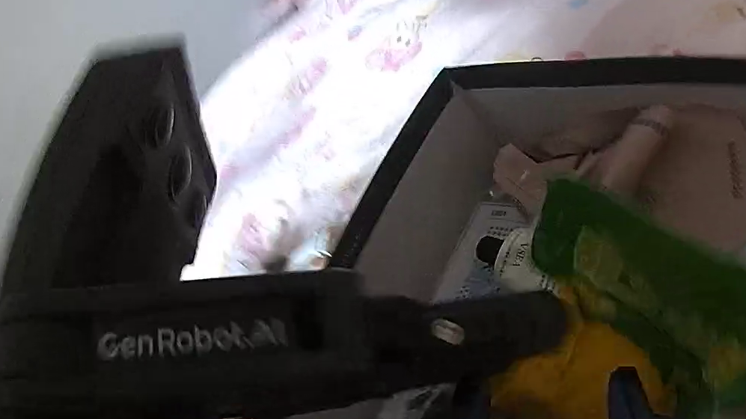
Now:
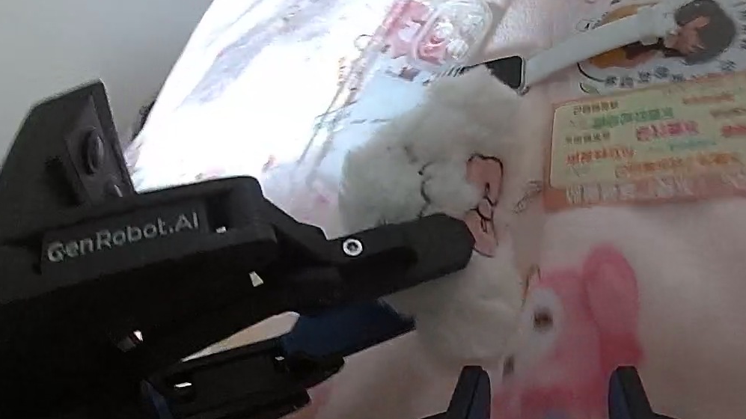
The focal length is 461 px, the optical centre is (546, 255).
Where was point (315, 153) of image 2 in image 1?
hidden
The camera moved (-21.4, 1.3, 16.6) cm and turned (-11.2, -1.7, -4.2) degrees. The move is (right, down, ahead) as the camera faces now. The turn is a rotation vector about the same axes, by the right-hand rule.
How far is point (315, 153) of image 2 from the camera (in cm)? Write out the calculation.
Same point in image 1: hidden, so can't triangulate
Depth ≈ 24.8 cm
